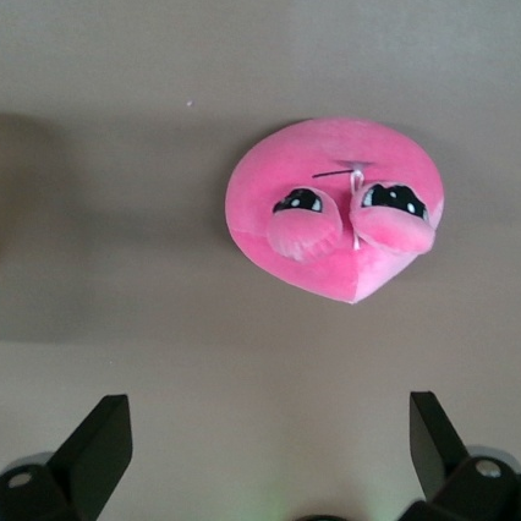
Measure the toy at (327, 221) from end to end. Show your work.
Physical span ~ 14.9 cm
Edge pixels: (303, 289), (364, 120)
Span in pixels = sqrt((364 - 303)**2 + (289 - 120)**2) = 180 px
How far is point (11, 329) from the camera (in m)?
0.536
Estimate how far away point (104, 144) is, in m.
0.468
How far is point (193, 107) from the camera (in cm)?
45.5
